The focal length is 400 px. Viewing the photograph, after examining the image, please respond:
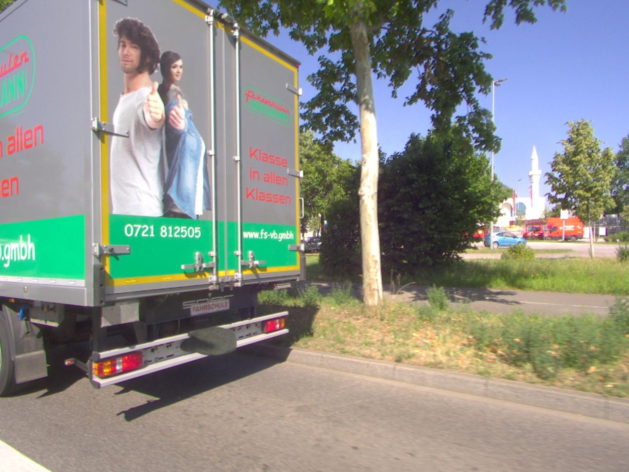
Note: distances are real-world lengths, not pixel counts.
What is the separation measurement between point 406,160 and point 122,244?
10.5 m

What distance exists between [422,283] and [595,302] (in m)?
4.83

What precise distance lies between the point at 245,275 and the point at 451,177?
1092cm

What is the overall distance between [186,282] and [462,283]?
10271 mm

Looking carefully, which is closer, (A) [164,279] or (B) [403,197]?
(A) [164,279]

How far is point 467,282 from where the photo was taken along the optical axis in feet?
39.1

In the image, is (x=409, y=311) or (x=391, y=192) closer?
(x=409, y=311)

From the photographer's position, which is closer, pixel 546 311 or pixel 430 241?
pixel 546 311

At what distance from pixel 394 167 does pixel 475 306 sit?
6.27 metres

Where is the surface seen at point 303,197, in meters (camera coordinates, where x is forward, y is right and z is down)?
(4.59, -0.12, -0.42)

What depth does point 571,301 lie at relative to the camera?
9.02m

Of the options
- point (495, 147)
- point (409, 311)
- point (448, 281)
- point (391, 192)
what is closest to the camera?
point (409, 311)

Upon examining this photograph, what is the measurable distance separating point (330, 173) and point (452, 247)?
12069 millimetres

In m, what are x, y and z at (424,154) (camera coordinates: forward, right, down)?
(12.64, 3.50, -2.47)

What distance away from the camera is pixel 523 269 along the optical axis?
13612mm

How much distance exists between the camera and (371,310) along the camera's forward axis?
22.2 ft

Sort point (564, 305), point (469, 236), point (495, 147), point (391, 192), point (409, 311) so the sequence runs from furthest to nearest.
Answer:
point (469, 236) → point (391, 192) → point (495, 147) → point (564, 305) → point (409, 311)

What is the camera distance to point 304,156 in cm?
467

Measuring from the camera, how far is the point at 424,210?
42.0 ft

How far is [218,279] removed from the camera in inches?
149

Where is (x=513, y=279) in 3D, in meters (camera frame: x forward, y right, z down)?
(11.43, 5.80, 1.22)

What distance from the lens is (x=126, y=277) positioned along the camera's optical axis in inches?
125

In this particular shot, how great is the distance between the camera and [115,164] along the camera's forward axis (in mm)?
2954
